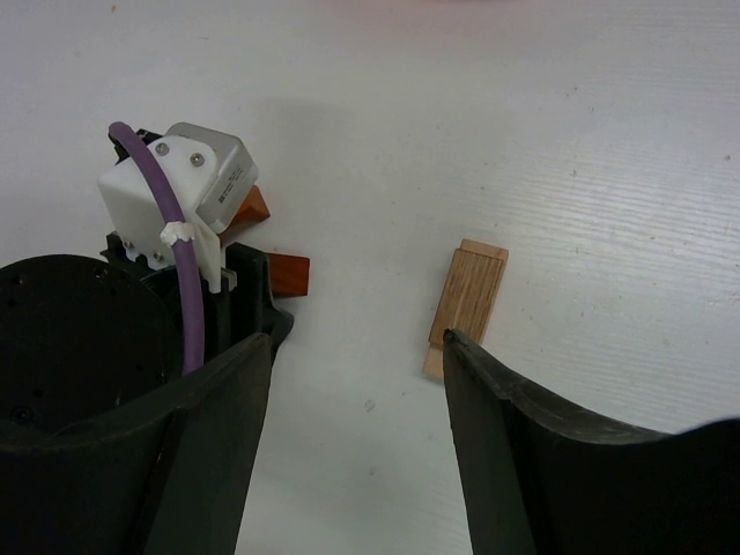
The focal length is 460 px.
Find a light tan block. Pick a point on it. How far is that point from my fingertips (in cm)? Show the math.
Where the fingertips would meet: pixel (356, 339), depth ≈ 14.9 cm
Light tan block: pixel (468, 298), depth ≈ 27.1 cm
Forward = object depth - fingertip depth = 27.1 - 14.9 = 12.2 cm
Right of the fingertips ≈ 6.2 cm
Down from the fingertips ≈ -0.8 cm
Distance = √(forward² + right² + down²) = √(12.2² + 6.2² + (-0.8)²) = 13.7 cm
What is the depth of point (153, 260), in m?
0.225
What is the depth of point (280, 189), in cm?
36.6
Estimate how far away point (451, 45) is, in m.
0.335
